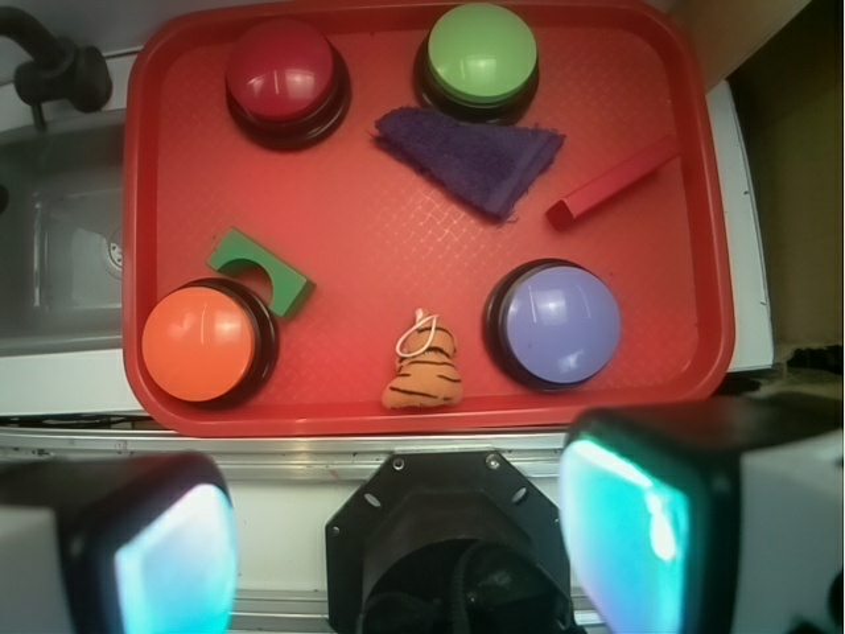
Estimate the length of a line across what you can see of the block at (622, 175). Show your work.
Actual size ≈ 10.5 cm
Edge pixels: (551, 222), (675, 141)
Apparent size = sqrt((675 - 551)^2 + (222 - 141)^2) = 148 px
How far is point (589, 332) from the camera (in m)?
0.266
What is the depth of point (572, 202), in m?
0.276
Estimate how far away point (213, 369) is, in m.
0.260
